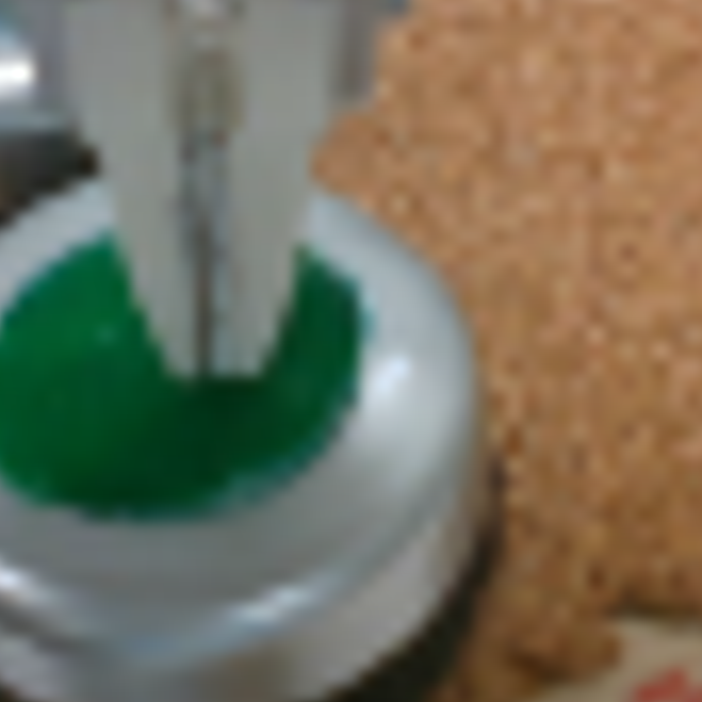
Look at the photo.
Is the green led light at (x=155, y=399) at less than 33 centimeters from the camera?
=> Yes
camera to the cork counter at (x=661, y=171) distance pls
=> 24.3 centimeters or so.
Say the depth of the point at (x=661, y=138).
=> I'd estimate 24.7 centimeters.
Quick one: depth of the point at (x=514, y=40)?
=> That's 25.8 centimeters.
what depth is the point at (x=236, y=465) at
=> About 17.3 centimeters.
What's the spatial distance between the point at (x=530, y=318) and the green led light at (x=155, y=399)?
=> Roughly 6.7 centimeters in a straight line.
